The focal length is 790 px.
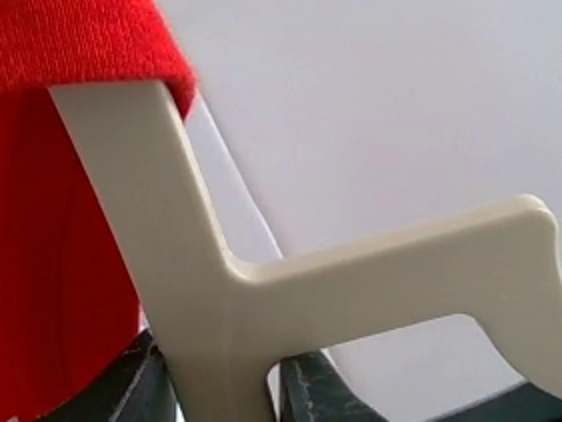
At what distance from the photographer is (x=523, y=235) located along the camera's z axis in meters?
0.128

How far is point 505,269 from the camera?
12.9cm

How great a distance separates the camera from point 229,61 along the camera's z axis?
80.5 centimetres

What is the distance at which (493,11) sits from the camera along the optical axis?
2.395ft

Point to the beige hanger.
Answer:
(411, 269)

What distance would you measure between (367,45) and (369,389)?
0.347m

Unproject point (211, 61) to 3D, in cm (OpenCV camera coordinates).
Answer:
(-7.2, -15.3, 81.0)

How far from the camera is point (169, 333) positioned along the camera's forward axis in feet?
0.426

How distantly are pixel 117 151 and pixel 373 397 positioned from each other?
28.62 inches

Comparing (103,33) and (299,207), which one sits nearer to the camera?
(103,33)

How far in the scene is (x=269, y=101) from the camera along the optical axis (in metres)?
0.798

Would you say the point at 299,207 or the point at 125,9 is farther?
the point at 299,207

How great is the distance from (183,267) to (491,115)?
656 mm

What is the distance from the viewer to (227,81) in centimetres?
80.8

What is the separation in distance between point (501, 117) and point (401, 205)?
12.3 centimetres

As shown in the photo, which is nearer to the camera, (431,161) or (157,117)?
(157,117)

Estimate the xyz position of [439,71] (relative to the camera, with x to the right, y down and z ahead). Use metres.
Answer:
(0.148, -0.131, 0.750)

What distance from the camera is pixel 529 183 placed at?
0.737 metres
